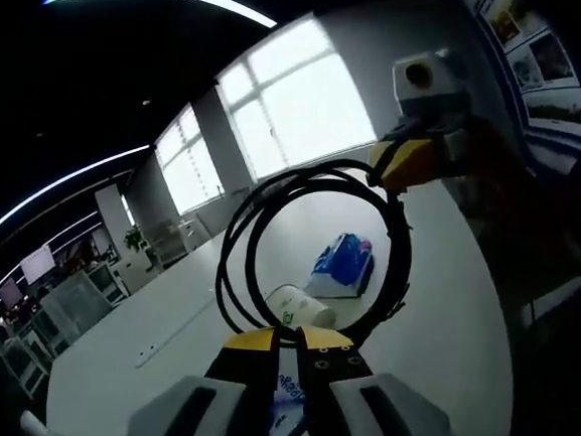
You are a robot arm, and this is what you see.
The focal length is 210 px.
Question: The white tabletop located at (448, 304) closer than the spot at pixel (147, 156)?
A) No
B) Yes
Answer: B) Yes

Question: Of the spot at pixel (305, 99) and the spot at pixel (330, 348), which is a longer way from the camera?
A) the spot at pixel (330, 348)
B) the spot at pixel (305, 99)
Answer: B) the spot at pixel (305, 99)

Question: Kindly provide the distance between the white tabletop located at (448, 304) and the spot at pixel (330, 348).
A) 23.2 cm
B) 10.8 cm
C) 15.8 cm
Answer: A) 23.2 cm

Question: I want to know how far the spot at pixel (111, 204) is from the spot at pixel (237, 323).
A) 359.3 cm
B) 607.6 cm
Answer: B) 607.6 cm

